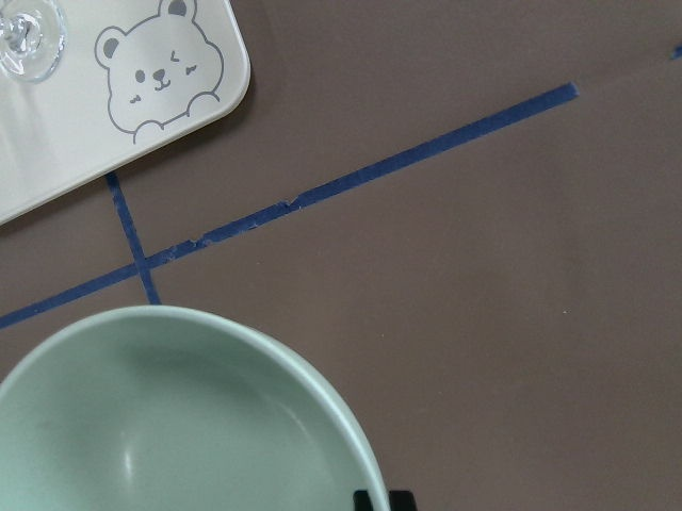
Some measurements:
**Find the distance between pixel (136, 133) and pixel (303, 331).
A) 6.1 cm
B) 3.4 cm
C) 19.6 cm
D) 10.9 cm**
C)

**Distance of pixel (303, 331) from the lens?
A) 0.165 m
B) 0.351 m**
B)

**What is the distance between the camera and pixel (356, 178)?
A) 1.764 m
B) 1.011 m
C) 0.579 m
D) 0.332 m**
D)

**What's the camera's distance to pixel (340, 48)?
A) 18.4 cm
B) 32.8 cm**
B)

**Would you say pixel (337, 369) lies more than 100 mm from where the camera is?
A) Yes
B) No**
A)

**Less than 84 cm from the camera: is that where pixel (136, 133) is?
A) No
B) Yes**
B)

